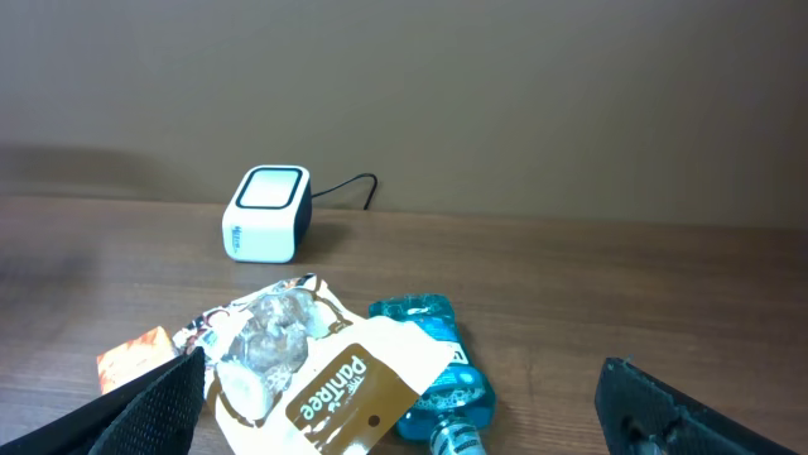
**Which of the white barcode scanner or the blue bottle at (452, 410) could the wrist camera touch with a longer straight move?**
The white barcode scanner

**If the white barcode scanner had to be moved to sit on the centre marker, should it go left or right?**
Right

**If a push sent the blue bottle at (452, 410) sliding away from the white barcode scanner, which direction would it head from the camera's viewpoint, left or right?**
Right

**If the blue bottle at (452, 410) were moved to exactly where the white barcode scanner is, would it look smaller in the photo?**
Yes

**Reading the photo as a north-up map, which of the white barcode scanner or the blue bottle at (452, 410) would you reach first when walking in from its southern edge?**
The blue bottle

